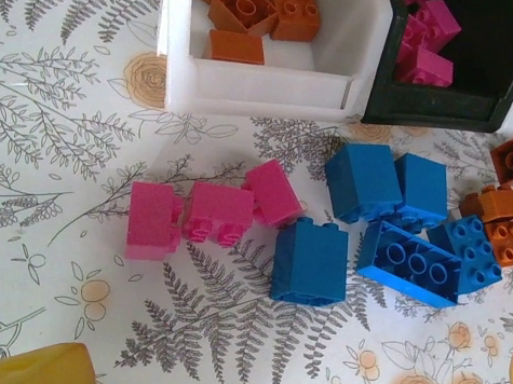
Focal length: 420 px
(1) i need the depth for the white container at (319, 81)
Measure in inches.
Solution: 9.7
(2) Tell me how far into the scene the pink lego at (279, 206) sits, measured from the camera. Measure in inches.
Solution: 8.8
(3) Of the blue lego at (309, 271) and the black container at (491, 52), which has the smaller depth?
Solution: blue lego
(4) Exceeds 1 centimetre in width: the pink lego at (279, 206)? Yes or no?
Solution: yes
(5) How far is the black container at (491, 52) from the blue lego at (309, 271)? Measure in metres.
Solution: 0.219
